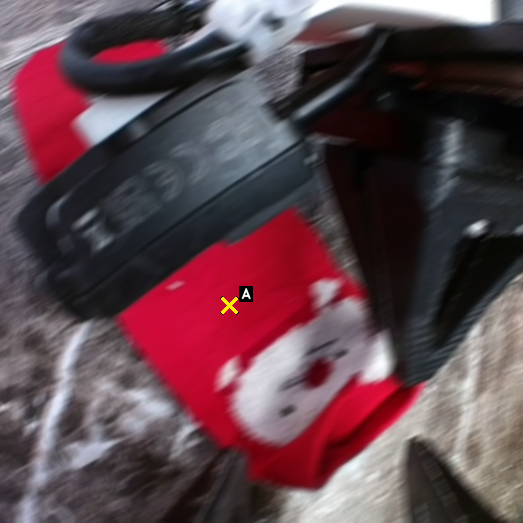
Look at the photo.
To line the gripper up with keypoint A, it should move 3.3cm to the left and 1.9cm up.
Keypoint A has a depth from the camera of 12.7cm.
